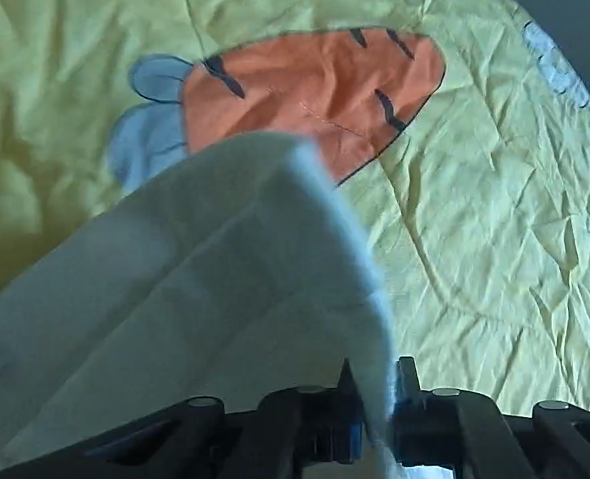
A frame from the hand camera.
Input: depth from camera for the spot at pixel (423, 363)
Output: 22.2 cm
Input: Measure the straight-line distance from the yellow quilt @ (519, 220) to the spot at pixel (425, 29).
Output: 14.6 cm
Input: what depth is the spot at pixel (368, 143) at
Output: 25.1 cm
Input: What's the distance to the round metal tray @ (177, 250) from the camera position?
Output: no round metal tray visible
